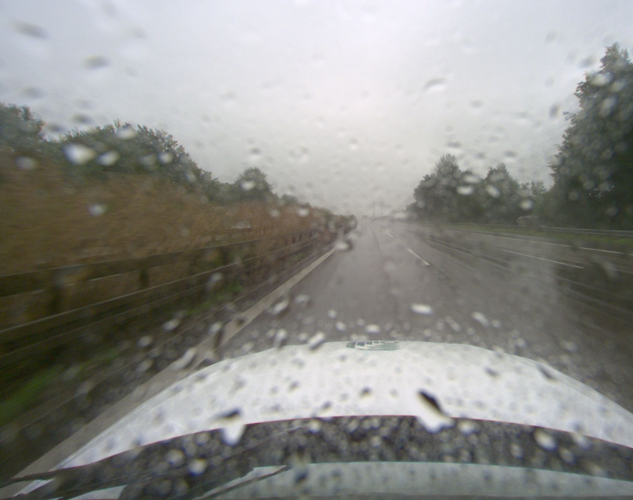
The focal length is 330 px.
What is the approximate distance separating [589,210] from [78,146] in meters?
61.0

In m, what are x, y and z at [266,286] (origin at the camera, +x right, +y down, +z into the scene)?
(-1.02, 0.75, 7.53)

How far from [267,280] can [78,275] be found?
423 cm

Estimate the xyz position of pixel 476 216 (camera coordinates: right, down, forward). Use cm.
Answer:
(2852, -590, 5405)

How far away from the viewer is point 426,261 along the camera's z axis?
11.0 metres

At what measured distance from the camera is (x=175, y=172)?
72.5m

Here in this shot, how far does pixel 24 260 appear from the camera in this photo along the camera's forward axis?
152 inches

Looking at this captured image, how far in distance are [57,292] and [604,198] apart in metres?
39.3

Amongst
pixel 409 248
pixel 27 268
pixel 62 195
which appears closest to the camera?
pixel 27 268

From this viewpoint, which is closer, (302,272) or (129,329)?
(129,329)

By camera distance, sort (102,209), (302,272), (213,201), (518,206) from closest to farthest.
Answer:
(102,209)
(213,201)
(302,272)
(518,206)

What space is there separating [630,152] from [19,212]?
109 feet

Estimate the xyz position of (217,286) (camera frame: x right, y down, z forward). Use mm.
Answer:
(-1962, 704, 7255)

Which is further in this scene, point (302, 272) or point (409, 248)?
point (409, 248)

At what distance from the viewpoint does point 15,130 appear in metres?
29.5

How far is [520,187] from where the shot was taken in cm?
5042

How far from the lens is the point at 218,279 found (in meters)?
6.65

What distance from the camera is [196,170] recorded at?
74326 mm

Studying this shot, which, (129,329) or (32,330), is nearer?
(32,330)

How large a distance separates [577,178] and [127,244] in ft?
105

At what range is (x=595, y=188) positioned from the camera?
26468 millimetres

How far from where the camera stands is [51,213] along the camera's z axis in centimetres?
377

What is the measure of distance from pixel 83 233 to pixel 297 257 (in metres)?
7.79
